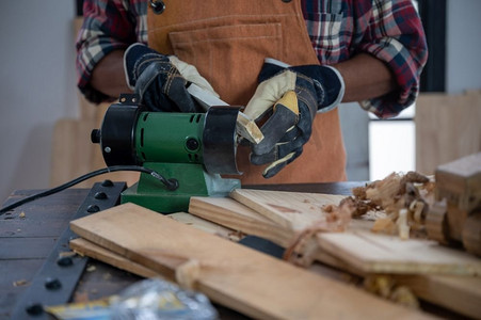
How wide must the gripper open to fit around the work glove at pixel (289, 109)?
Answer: 0.3 feet.
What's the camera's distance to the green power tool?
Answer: 4.3 feet.
